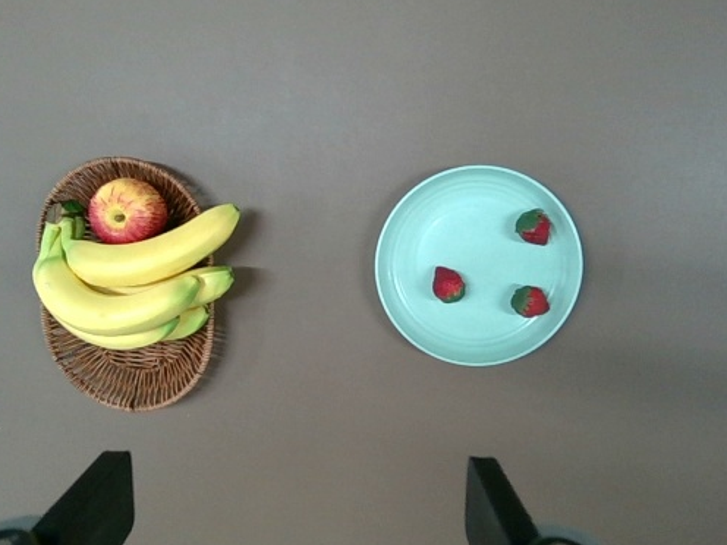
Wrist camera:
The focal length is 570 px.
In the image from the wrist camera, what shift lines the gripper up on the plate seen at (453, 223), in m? 0.128 right and 0.077 up
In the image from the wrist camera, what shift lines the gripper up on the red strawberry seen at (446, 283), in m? 0.118 right and 0.018 up
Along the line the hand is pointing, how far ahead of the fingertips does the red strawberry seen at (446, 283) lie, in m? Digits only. 0.400
